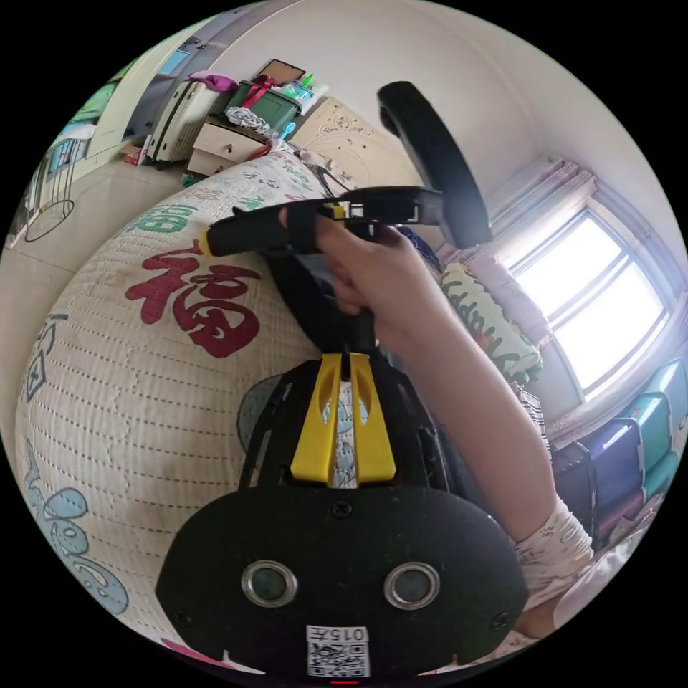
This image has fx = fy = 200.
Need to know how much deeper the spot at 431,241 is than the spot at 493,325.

Roughly 6.3 feet.

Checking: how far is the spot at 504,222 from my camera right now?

Roughly 8.7 feet.

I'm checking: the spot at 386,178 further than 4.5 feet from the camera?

Yes.

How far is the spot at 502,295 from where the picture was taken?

Roughly 7.0 feet.

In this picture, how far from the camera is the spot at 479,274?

Roughly 8.1 feet.

